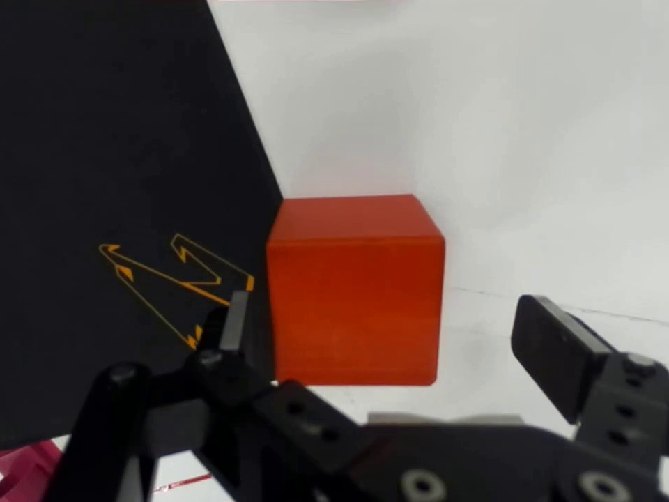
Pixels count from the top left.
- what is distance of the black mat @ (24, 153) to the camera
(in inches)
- Maybe 7.7 in.
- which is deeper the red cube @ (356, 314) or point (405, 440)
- The red cube @ (356, 314) is the more distant one.
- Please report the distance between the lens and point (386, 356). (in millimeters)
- Maybe 158 mm.
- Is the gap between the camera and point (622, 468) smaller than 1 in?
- No
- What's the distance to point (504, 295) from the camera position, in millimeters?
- 214 mm.
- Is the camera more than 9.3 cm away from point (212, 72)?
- Yes
